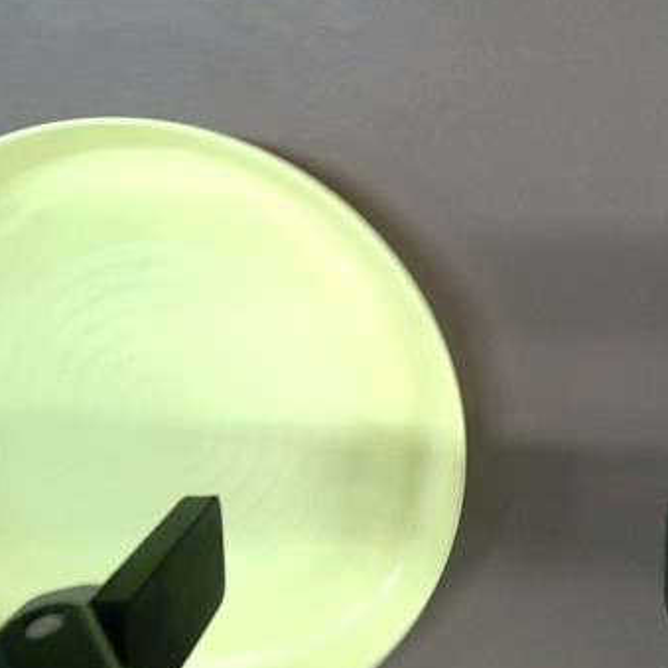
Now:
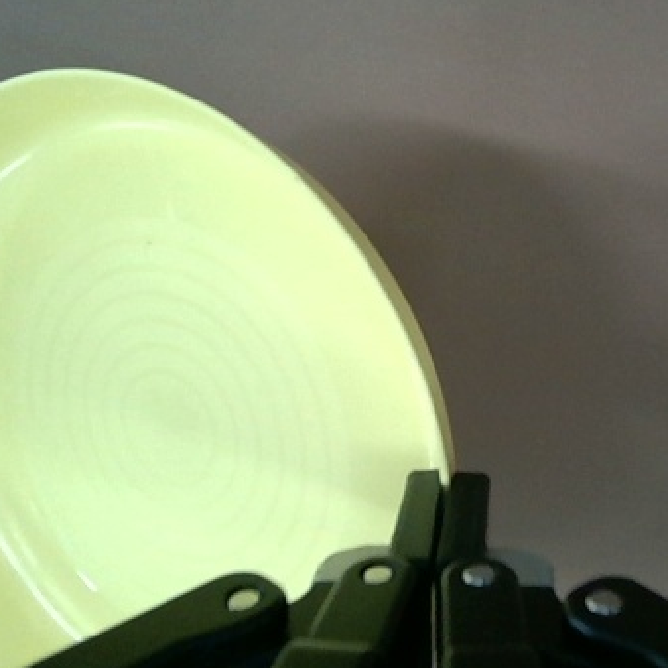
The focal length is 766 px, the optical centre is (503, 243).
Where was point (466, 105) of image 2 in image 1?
[632, 75]
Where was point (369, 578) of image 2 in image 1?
on the gripper
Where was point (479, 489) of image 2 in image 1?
on the gripper
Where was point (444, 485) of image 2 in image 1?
on the gripper
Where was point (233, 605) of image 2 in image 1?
on the gripper
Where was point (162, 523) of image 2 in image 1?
out of view
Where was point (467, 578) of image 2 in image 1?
on the gripper
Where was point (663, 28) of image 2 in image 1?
out of view
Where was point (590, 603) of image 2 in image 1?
on the gripper
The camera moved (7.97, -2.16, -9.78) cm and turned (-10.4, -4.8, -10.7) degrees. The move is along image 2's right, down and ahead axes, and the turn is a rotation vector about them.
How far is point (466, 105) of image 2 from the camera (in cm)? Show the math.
Match in image 1: (632, 75)
Lens distortion: small
Corrected for the turn = (632, 75) rotated by (10.4, 4.8, 10.7) degrees = (753, -47)
Parallax in x = 753 - 466 = 287 px
Pixels from centre = 753 - 503 = 250 px
Depth = (focal length * move right - pixels from centre * move ahead) / parallax = (766 * 7.97 - 250 * (-9.78)) / 287 = (6105.02 - (-2445)) / 287 = 8550.02 / 287 = 29.8 cm
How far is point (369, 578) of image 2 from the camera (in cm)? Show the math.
Match in image 1: it moves with the camera, so can't triangulate
Depth by eye: about 11.5 cm
